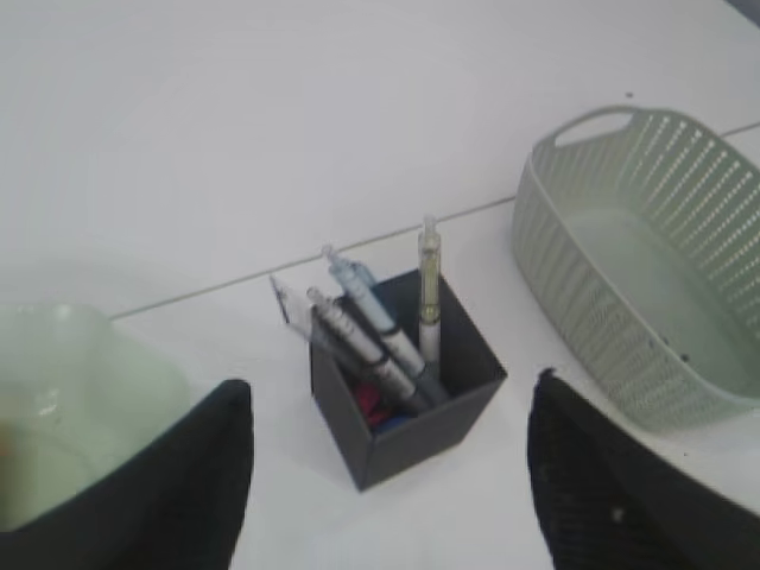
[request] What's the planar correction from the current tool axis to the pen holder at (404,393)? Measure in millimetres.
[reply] right by 10, down by 105
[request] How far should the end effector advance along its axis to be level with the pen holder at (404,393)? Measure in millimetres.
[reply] 168
